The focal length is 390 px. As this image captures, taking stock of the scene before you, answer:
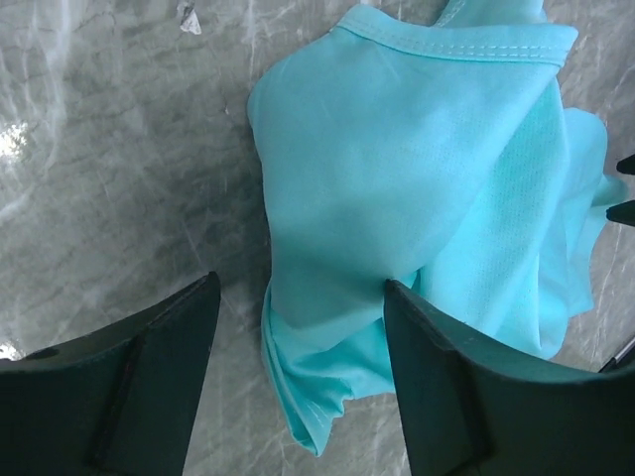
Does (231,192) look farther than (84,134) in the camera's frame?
Yes

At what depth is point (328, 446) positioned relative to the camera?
0.807ft

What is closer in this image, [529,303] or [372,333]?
[529,303]

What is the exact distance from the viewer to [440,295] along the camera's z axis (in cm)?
17.7

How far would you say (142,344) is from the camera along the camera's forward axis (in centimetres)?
8.6

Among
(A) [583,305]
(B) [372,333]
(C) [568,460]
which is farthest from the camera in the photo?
(A) [583,305]

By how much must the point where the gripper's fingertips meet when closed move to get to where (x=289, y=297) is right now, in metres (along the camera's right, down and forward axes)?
(-0.005, 0.005, 0.009)

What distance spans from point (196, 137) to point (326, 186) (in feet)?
0.230

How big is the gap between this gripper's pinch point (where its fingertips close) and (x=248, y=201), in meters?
0.060

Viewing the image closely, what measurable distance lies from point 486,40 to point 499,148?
0.043m

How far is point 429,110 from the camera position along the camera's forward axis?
14.4 centimetres

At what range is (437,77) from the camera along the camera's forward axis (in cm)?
15.0

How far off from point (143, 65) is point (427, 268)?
0.480 ft

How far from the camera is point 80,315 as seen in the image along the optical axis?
160mm

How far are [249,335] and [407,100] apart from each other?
13.6 cm

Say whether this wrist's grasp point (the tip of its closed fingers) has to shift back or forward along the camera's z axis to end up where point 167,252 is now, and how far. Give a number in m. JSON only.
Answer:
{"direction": "forward", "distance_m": 0.024}

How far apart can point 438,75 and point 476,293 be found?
0.311 ft

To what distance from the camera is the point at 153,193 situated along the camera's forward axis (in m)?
0.165

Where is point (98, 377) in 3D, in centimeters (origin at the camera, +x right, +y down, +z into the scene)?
(-3.9, 2.5, 6.9)

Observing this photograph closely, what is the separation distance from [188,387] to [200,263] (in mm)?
76

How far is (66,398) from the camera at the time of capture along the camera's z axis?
6.0 cm

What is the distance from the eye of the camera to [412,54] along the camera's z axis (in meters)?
0.158

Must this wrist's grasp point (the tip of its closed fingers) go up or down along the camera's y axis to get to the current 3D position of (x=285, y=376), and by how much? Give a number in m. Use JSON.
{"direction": "down", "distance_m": 0.048}

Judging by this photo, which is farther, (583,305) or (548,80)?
(583,305)

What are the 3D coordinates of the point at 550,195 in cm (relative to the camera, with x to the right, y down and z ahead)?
(9.9, -1.9, 16.3)

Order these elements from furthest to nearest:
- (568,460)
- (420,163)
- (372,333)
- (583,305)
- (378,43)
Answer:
(583,305)
(372,333)
(378,43)
(420,163)
(568,460)

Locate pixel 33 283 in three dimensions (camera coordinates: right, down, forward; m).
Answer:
(-0.110, 0.017, 0.149)
